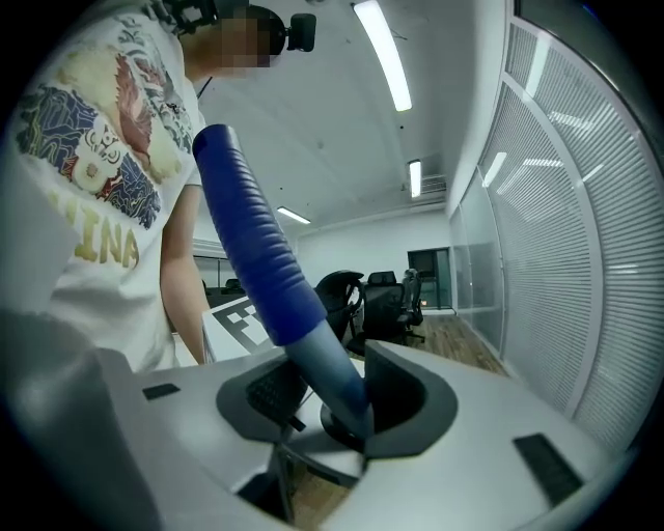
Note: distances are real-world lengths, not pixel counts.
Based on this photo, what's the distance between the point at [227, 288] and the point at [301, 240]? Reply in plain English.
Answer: Somewhere around 3.4 meters.
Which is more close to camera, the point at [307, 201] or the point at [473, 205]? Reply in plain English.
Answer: The point at [473, 205] is nearer.
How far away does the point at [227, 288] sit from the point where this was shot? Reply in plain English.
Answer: Maybe 2.8 meters.
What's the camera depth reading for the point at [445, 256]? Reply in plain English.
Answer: It's about 4.0 meters away.
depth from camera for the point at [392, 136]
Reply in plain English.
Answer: Roughly 2.3 meters.
